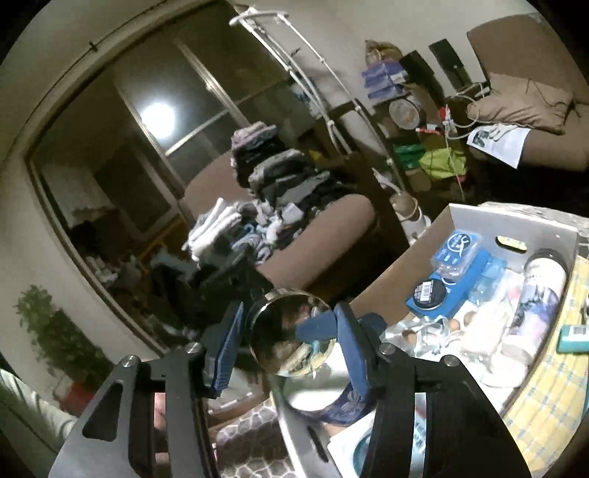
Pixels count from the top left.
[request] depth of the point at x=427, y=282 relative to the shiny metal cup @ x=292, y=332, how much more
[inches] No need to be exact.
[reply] 7
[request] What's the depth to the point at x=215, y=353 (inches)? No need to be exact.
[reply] 3
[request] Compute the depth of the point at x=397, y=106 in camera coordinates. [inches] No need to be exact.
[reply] 47
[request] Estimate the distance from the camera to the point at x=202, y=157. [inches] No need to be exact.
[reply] 55
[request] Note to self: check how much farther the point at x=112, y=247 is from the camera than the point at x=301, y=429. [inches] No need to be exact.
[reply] 84
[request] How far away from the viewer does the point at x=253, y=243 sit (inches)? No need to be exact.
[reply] 34
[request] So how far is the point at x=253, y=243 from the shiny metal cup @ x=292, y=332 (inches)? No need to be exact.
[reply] 30
